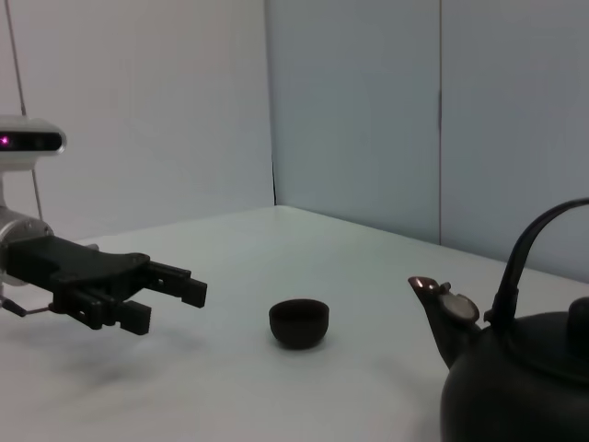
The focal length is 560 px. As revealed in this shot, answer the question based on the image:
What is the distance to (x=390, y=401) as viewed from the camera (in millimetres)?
381

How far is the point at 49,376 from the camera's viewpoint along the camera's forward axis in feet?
1.431

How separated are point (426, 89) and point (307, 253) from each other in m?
0.260

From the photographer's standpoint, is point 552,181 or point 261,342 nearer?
point 261,342

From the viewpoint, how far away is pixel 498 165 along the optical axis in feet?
2.134

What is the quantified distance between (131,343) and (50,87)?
1.559 ft

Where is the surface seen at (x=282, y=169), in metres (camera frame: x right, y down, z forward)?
(-0.034, -0.096, 1.013)

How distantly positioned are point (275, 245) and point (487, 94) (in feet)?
1.100

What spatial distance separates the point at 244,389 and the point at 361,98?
1.724 feet

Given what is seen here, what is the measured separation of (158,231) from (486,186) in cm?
50.2

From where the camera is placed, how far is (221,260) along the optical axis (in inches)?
28.36

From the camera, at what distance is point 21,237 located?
0.446 m

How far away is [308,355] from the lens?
0.451 metres

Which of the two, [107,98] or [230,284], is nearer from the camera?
[230,284]

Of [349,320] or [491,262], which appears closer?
[349,320]

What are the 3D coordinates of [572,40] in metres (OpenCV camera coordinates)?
(0.267, -0.179, 0.552)

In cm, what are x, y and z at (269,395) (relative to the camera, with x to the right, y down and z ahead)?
(-2.2, 12.2, 39.5)

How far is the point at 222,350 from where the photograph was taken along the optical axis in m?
0.466

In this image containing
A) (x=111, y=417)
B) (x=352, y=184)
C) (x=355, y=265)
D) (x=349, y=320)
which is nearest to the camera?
(x=111, y=417)

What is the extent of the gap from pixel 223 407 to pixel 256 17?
2.418 ft

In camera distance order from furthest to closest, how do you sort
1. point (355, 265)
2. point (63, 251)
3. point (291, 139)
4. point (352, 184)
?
point (291, 139) → point (352, 184) → point (355, 265) → point (63, 251)

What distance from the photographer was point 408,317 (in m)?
0.518

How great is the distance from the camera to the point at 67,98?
0.811 metres
